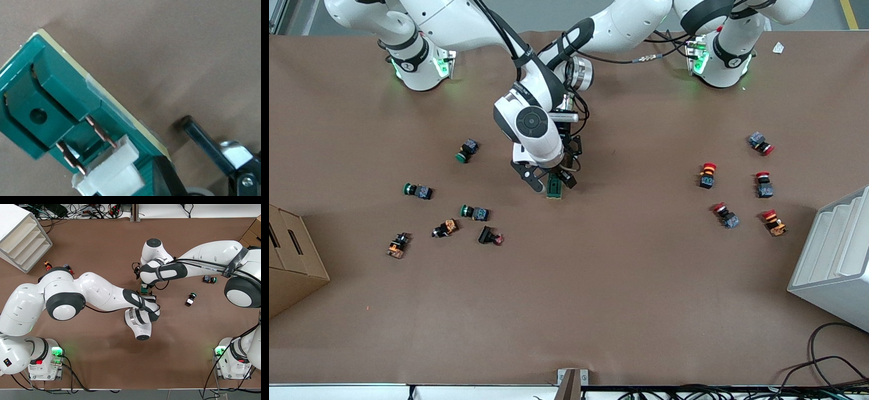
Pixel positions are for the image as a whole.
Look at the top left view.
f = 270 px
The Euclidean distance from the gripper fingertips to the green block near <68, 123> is 42mm.
